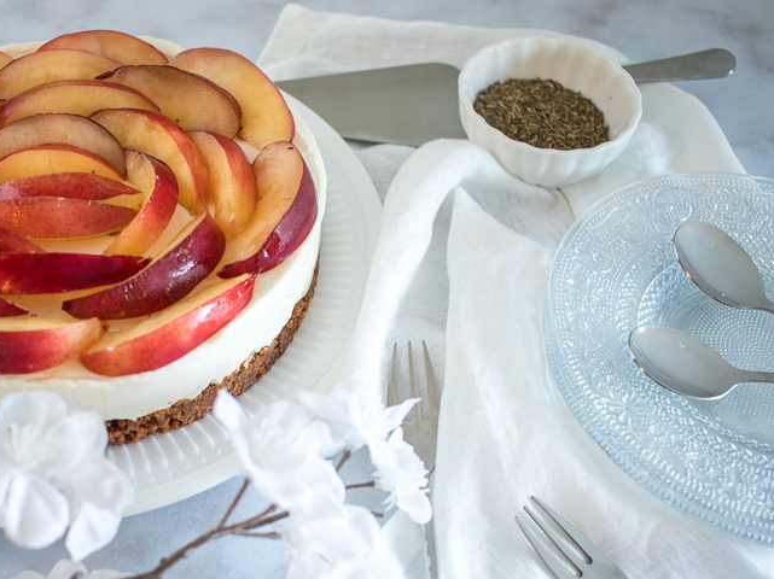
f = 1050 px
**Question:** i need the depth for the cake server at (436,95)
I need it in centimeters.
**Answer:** 53.2 cm.

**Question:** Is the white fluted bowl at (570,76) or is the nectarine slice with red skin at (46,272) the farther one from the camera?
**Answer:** The white fluted bowl.

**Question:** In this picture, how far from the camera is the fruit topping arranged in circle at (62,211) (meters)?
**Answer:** 0.365 m.

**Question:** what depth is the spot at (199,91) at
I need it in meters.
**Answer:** 0.414 m.

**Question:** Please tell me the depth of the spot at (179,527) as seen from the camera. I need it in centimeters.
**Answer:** 37.8 cm.

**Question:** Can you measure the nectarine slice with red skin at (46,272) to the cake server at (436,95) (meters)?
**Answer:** 0.259 m.

